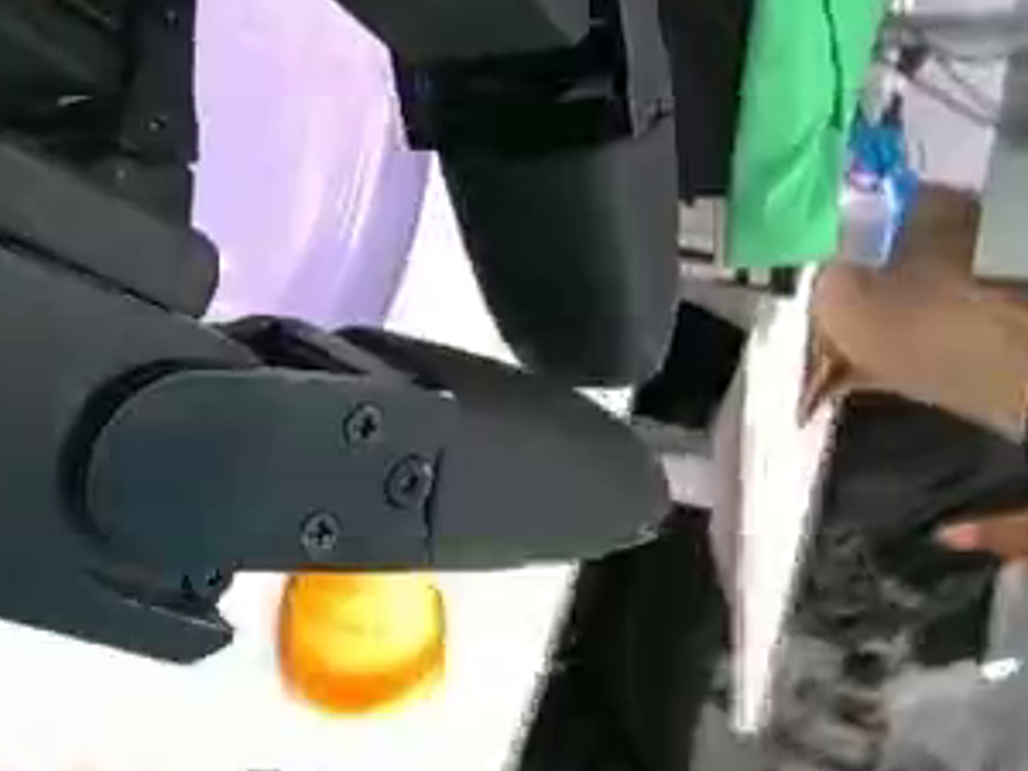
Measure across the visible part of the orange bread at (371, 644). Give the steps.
True size ≈ 6.1 cm
Opposite edges: (279, 644), (447, 644)
Apparent size = 447 − 279 = 168 px
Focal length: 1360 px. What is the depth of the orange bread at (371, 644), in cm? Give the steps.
Depth = focal length × true size / apparent size = 1360 × 6.1 / 168 = 49.4 cm
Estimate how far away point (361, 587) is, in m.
0.474
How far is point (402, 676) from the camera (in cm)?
47.5
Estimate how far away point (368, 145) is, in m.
0.471
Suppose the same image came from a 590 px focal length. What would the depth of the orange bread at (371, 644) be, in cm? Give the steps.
Depth = focal length × true size / apparent size = 590 × 6.1 / 168 = 21.4 cm
